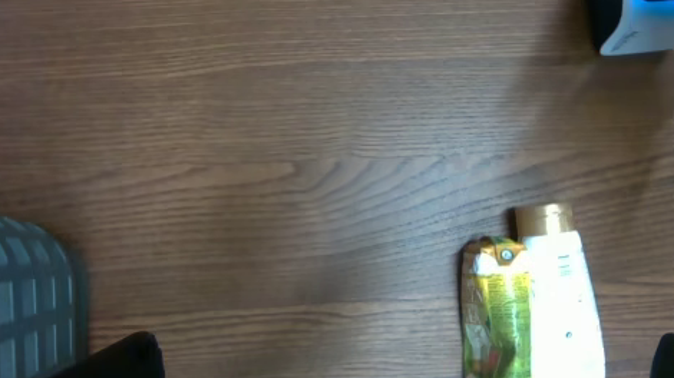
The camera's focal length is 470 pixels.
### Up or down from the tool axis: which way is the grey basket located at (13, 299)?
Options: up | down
down

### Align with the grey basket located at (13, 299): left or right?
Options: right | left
left

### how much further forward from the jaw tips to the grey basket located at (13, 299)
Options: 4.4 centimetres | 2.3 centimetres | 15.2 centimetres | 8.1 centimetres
15.2 centimetres

